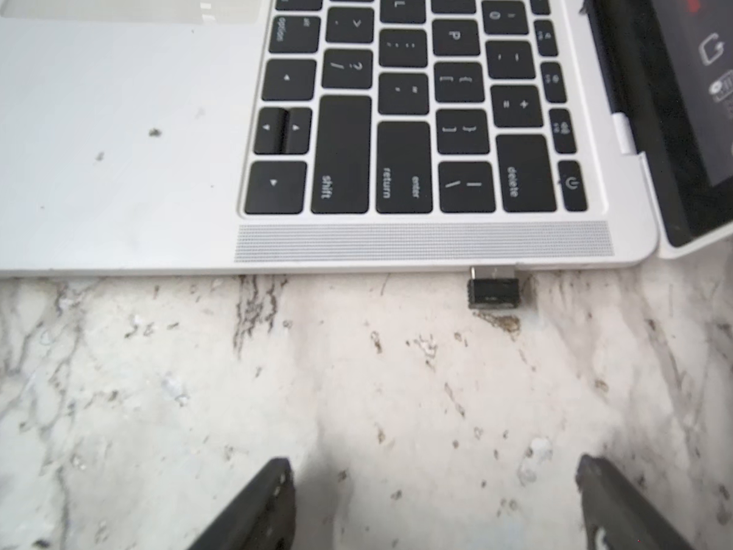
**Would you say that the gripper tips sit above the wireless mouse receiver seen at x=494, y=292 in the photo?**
No.

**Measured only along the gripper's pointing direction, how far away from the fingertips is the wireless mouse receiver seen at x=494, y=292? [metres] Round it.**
It's 0.03 metres.

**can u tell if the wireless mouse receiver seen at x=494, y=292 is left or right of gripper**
Hmm, right.

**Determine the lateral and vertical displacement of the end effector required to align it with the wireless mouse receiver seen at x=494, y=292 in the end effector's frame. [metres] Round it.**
Move 0.02 metres right and 0.03 metres up.

